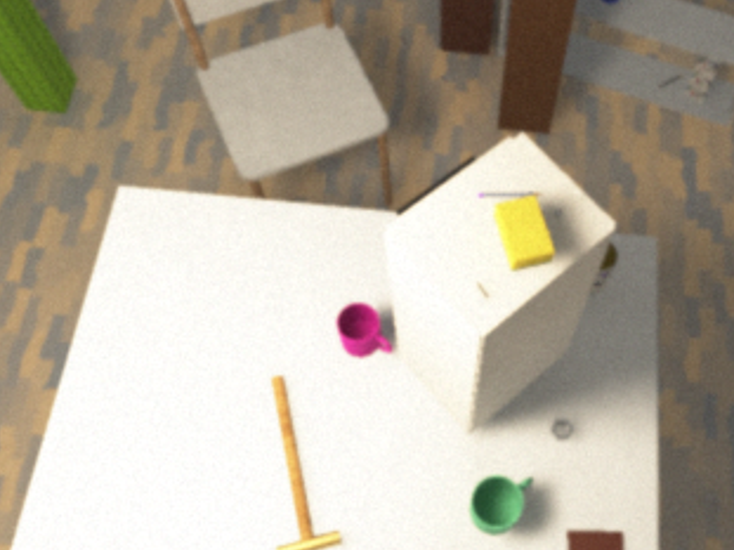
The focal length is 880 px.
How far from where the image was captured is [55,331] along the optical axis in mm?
2831

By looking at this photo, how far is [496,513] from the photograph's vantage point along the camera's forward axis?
1575mm

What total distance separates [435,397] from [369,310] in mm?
206

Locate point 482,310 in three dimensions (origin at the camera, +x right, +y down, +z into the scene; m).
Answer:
(0.153, 0.047, 1.169)

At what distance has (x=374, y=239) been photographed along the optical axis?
1821 mm

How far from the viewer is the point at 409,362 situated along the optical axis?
1658 millimetres

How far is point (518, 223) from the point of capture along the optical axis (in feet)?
3.869

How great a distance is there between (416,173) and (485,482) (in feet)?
5.194

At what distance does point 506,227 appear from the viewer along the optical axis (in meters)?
1.178

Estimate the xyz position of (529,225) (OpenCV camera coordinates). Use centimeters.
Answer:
(21.9, -6.7, 117.6)

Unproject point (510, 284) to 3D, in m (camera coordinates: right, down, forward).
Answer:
(0.194, 0.013, 1.181)

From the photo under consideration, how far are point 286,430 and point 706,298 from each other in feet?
5.366

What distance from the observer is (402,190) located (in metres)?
2.949

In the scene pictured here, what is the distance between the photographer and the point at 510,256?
1164 millimetres

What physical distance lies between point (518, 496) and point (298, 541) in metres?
0.386

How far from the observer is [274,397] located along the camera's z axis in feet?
5.511

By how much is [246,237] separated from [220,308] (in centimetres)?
15.7
